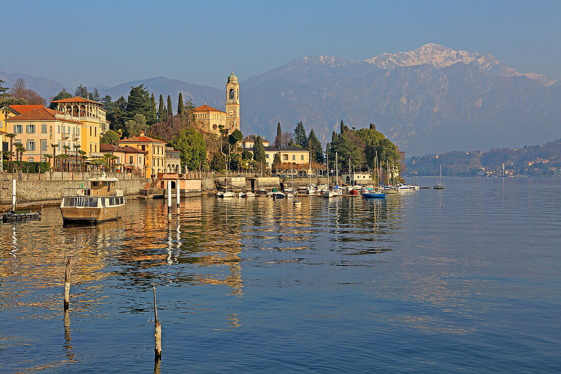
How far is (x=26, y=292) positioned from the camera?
3553cm

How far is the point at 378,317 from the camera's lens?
31.0 m

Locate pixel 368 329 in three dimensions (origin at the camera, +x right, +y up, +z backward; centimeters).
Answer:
(410, -663, -2908)

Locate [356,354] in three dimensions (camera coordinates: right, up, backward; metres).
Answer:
(3.10, -6.87, -25.58)

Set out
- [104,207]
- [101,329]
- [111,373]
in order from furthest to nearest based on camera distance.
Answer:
[104,207] > [101,329] > [111,373]

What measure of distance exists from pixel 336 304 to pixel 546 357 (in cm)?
1143

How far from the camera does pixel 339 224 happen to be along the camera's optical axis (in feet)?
260

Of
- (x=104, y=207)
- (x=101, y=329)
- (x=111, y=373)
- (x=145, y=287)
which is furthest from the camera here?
(x=104, y=207)

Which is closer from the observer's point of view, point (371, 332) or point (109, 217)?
point (371, 332)

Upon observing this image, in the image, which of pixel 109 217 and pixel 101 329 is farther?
pixel 109 217

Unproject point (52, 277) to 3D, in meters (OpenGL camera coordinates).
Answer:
(-14.51, -5.77, -39.72)

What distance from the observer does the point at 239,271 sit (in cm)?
4338

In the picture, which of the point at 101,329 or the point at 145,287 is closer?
the point at 101,329

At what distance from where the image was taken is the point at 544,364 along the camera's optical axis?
2452 centimetres

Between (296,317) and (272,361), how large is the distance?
632cm

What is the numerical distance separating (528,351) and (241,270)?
21.9m

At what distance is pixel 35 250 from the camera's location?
50938 millimetres

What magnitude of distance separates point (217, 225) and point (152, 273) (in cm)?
3285

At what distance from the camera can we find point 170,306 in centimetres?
3294

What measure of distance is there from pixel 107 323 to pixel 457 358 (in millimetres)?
15925

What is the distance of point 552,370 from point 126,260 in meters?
32.0

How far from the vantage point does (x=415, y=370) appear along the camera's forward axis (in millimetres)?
23875

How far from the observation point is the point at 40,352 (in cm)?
2534
